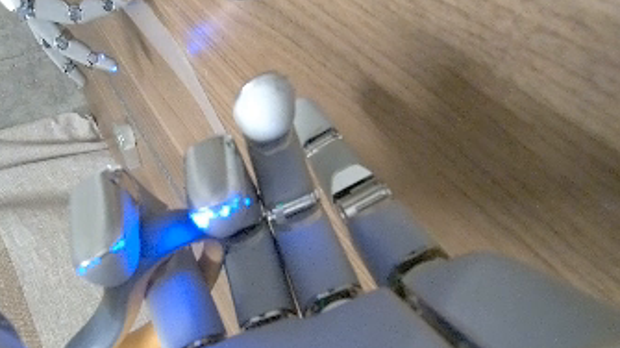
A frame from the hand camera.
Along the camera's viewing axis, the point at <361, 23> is 199 mm out.
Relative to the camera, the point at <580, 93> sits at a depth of 144 mm.
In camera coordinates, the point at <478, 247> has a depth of 185 mm.
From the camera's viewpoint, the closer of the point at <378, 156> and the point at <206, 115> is the point at <378, 156>.
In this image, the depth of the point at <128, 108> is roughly 621 mm.
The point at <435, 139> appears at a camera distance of 187 mm.
